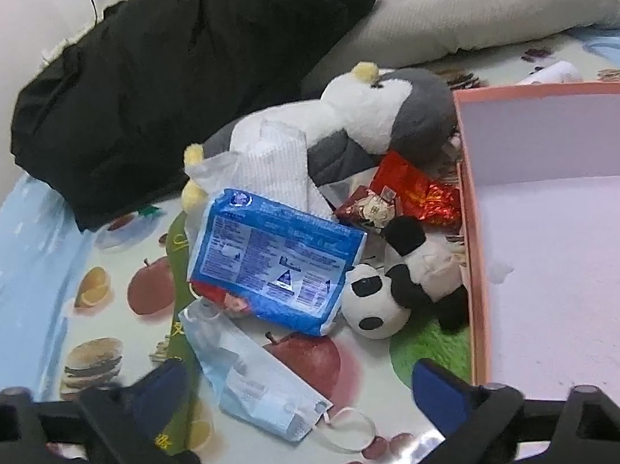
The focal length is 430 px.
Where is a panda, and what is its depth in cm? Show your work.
Location: (423, 277)
Edge pixels: (346, 281), (460, 271)
Size in pixels = sqrt((460 - 346)^2 + (281 - 271)^2) = 114 px
Physical size: about 9.3 cm
Distance = focal length * physical size / size in pixels = 430 * 9.3 / 114 = 35.1 cm
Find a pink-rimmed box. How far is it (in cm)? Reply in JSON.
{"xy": [607, 198], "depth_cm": 35.3}
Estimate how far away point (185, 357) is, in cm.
37.1
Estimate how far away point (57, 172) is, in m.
0.593
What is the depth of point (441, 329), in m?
0.340
